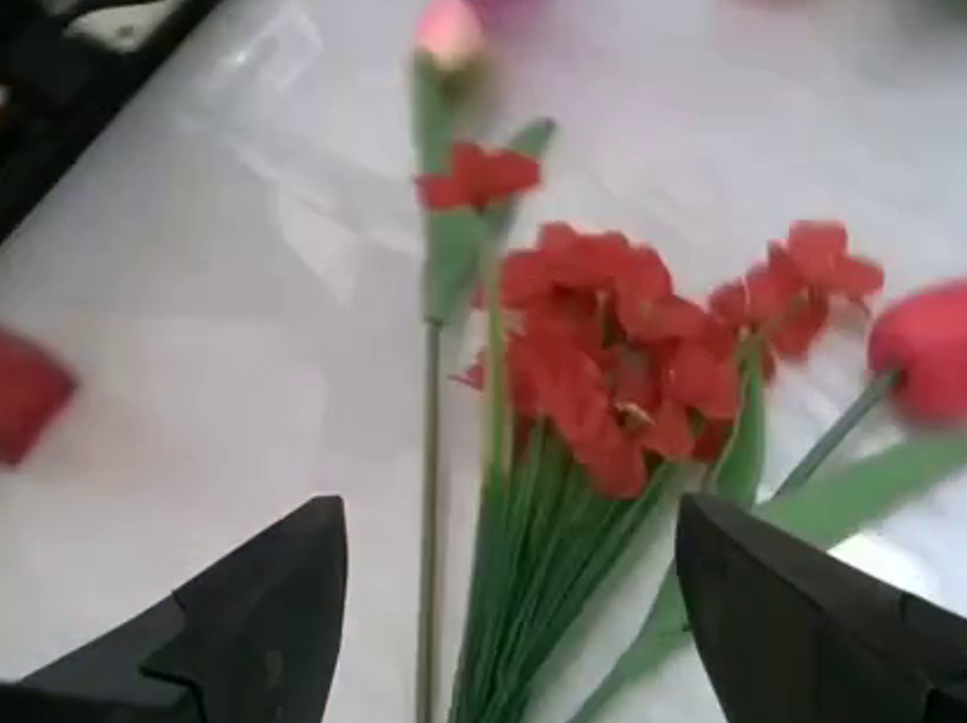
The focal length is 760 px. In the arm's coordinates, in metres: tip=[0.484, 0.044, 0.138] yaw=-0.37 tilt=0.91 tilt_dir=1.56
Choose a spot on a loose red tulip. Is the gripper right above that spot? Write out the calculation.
Loose red tulip: pixel (963, 347)
Spot straight below the gripper: (675, 659)
Offset right in the image ≈ 0.089 m
Offset up in the image ≈ 0.071 m
Image right, in the arm's axes = (cos(yaw), sin(yaw)) = (cos(-0.37), sin(-0.37)) = (0.932, -0.362)
Image up, in the arm's axes = (-sin(yaw), cos(yaw)) = (0.362, 0.932)
Move = offset right * image right + offset up * image up = 0.089 * (0.932, -0.362) + 0.071 * (0.362, 0.932) = (0.109, 0.034) m
New position = tip + move = (0.484, 0.044) + (0.109, 0.034) = (0.593, 0.078) m
Length of the move = sqrt(0.109^2 + 0.034^2) = 0.114 m
Lined up (within 0.02 m)? 0.114 >= 0.02, so no
